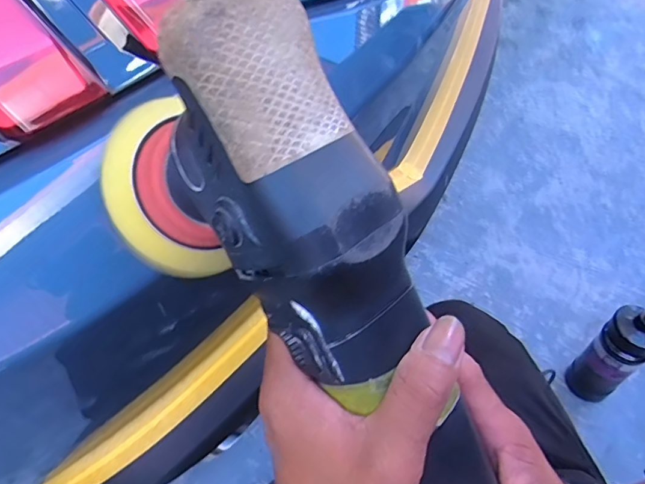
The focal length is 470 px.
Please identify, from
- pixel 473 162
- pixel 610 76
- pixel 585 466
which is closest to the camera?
pixel 585 466

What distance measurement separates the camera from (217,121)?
16.9cm

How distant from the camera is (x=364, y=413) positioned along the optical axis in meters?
0.199

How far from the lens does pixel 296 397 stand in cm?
20.7

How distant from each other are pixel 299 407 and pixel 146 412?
0.825 ft

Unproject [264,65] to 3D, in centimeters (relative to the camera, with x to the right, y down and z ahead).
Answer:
(-2.1, -6.4, 17.1)

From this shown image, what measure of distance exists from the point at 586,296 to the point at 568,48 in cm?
107.6

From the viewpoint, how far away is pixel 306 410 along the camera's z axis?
20.4 cm

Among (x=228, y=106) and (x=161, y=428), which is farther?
(x=161, y=428)

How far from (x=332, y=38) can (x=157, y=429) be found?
0.881 m

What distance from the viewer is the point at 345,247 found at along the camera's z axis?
0.173 metres

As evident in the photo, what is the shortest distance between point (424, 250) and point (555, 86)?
0.852 metres

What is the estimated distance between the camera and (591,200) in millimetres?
1228

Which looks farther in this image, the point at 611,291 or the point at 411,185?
the point at 611,291

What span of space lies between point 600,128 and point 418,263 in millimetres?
758

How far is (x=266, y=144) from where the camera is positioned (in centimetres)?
17.0

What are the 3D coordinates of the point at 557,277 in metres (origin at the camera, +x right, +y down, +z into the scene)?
(0.544, 0.082, 1.090)

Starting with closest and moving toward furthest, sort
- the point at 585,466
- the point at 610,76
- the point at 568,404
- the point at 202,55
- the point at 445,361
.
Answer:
the point at 202,55
the point at 445,361
the point at 585,466
the point at 568,404
the point at 610,76

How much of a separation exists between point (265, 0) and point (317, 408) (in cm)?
16.3

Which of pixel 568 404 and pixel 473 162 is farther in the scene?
pixel 473 162

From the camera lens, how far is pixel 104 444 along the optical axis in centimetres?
39.2

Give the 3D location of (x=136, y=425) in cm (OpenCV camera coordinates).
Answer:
(-15.4, 15.2, 39.8)

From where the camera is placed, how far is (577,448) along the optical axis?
1.805ft
